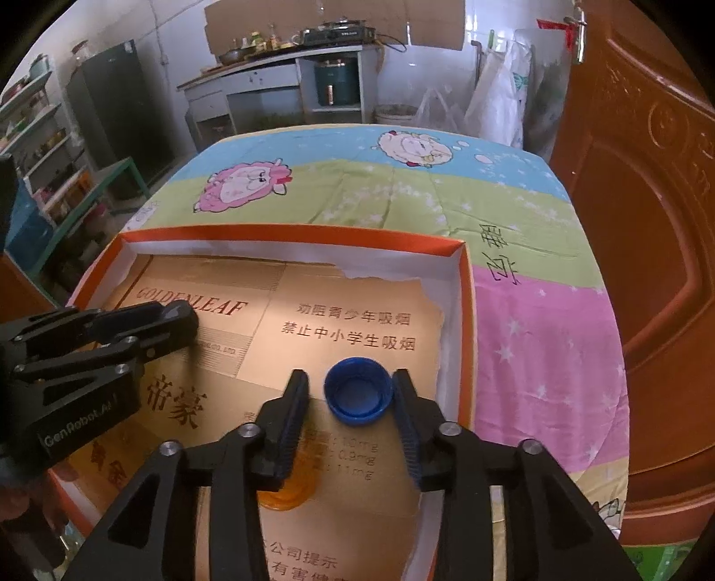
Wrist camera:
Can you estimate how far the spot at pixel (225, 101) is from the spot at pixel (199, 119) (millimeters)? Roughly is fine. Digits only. 282
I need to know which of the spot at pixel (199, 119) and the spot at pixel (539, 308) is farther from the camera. spot at pixel (199, 119)
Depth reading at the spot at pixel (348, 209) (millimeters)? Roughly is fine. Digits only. 213
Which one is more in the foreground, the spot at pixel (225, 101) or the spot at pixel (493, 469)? spot at pixel (493, 469)
